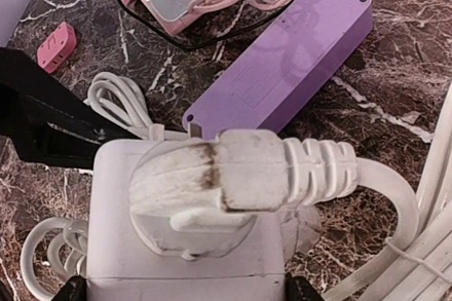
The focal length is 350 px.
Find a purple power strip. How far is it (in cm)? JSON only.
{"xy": [275, 76], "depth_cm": 22.6}
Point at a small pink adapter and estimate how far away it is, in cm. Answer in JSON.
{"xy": [59, 45], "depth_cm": 44.3}
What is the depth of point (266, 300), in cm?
8.4
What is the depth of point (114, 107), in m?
0.30
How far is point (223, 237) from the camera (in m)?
0.08
